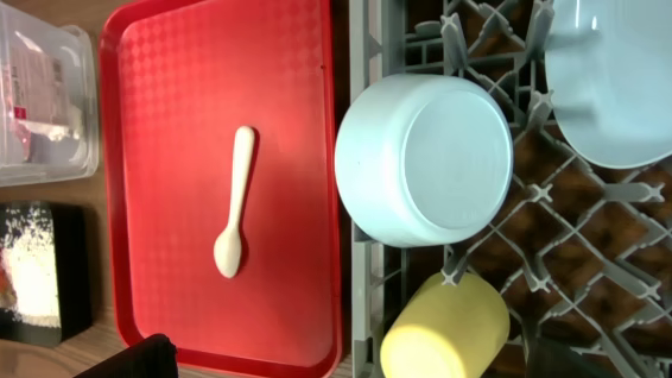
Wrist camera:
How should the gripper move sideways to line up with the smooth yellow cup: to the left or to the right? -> right
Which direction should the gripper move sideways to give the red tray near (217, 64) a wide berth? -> right
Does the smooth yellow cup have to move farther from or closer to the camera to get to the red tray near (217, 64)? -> farther
